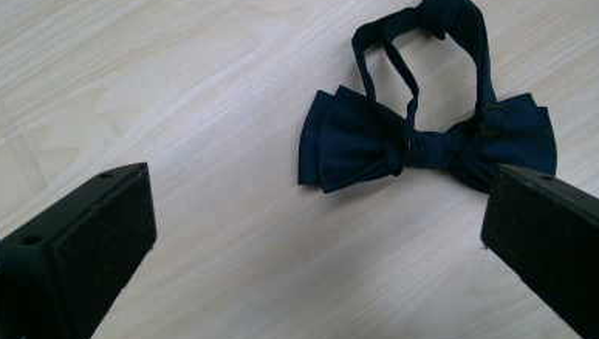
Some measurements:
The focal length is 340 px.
Determine the additional camera distance of the spot at [222, 8] over the spot at [112, 263]. Tell me briefly.
Answer:
About 114 millimetres further away.
how far away is the spot at [500, 180] from the camera in this shot
Tell me briefly.
Answer:
The camera is 87 millimetres from the spot at [500, 180].
Of the spot at [61, 27] and the spot at [136, 205], which is a longer way from the camera? Tell me briefly.
Answer:
My answer is the spot at [61, 27].
